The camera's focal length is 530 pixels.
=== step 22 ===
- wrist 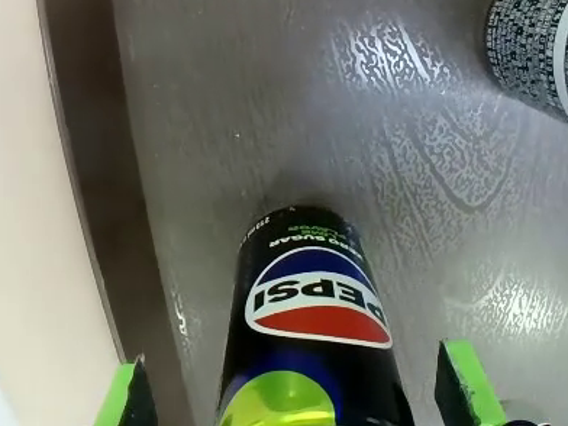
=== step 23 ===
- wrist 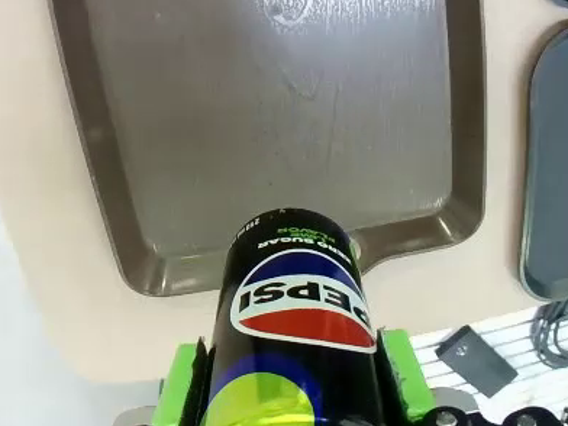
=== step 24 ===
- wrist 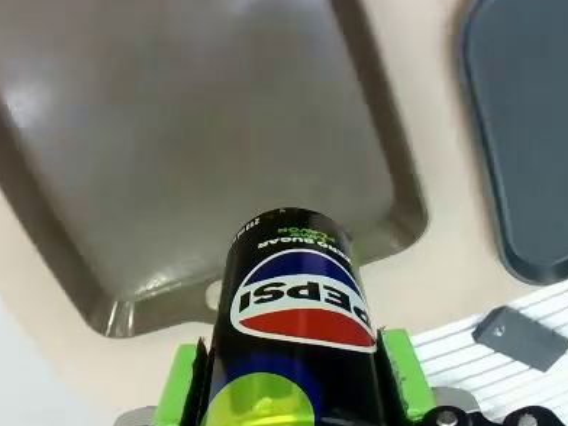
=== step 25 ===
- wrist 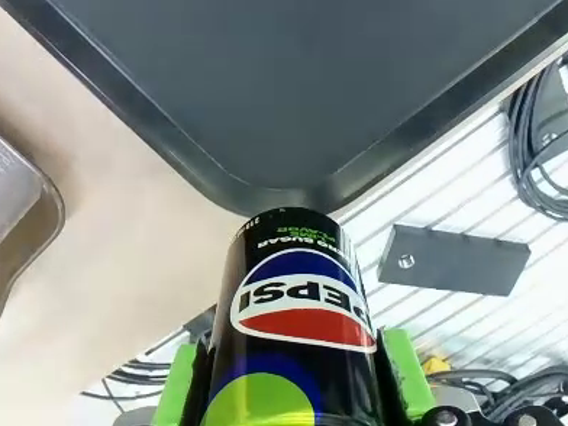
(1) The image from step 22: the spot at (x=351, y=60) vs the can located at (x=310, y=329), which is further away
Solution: the spot at (x=351, y=60)
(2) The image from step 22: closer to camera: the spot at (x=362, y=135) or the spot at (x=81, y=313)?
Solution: the spot at (x=362, y=135)
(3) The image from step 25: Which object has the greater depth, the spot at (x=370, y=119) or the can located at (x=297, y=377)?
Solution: the spot at (x=370, y=119)
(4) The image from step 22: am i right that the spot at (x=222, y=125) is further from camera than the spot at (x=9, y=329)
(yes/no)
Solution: no
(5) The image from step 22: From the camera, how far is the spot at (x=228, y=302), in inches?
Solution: 8.9 in
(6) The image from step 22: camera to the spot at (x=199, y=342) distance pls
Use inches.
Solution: 9.3 in
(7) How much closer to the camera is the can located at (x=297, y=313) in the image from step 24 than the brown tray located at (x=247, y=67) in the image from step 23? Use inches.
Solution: 8.7 in
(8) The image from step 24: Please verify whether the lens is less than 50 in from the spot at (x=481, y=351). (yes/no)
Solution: yes
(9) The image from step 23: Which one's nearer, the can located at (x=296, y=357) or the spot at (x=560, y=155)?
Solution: the can located at (x=296, y=357)
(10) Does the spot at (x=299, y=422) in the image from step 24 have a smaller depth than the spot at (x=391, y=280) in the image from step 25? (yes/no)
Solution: yes
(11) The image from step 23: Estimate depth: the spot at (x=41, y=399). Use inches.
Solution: 51.1 in
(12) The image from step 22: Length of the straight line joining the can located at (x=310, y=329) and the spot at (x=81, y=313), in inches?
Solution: 5.5 in
